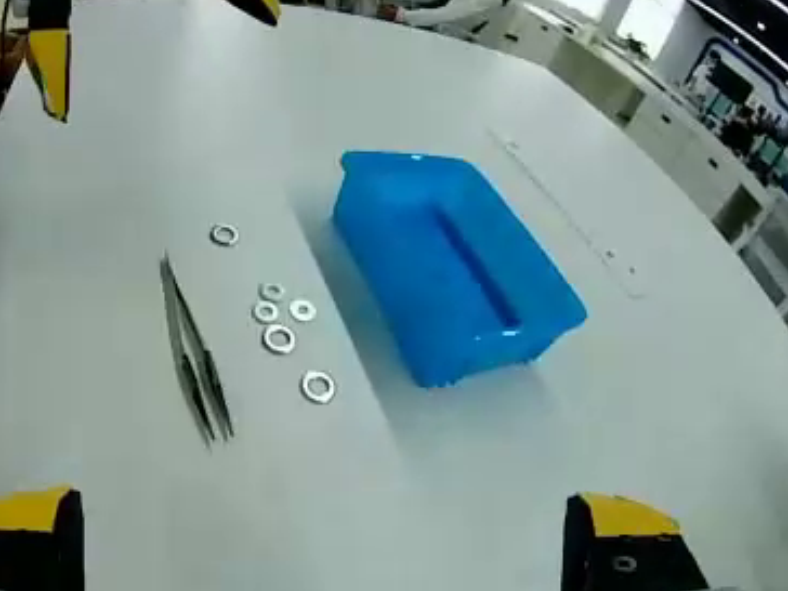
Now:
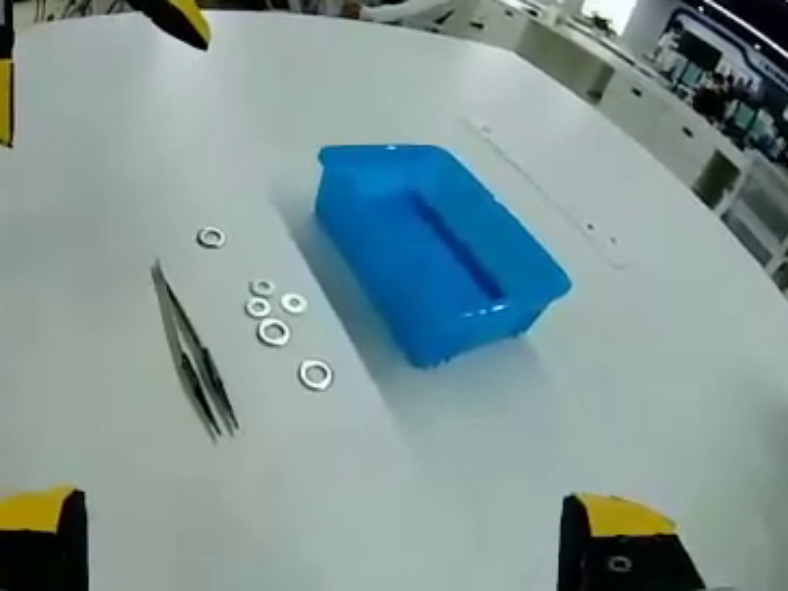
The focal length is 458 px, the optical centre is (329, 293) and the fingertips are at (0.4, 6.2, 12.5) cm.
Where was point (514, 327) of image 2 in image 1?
[524, 354]
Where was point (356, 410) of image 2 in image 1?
[357, 425]
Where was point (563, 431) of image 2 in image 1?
[567, 461]
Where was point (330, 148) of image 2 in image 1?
[353, 153]
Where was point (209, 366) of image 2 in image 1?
[210, 370]
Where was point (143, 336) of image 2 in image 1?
[146, 333]
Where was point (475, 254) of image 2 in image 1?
[492, 274]
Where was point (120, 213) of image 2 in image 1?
[135, 203]
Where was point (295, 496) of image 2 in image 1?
[287, 510]
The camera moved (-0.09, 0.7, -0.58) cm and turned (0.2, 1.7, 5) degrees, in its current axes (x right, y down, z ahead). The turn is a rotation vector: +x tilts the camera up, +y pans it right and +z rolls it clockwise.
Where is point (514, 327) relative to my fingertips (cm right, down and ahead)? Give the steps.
In image 1: (524, 354)
Lens distortion: too large to triangulate
Depth: about 28.6 cm
Right of the camera: about 12.2 cm
Down from the camera: about 2.3 cm
Offset = (right, down, depth) - fingertips = (12.2, 2.3, 28.6) - (0.4, 6.2, 12.5) = (11.8, -3.9, 16.1) cm
Between the fingers? no
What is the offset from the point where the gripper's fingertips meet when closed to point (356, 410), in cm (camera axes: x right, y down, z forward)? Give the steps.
In image 1: (357, 425)
Lens distortion: too large to triangulate
Depth: about 23.8 cm
Right of the camera = (x - centre x) * depth / focal length = (356 - 329) * 23.8 / 458 = 1.4 cm
Down from the camera = (y - centre y) * depth / focal length = (410 - 293) * 23.8 / 458 = 6.1 cm
Offset = (right, down, depth) - fingertips = (1.4, 6.1, 23.8) - (0.4, 6.2, 12.5) = (1.0, -0.1, 11.3) cm
Between the fingers? no
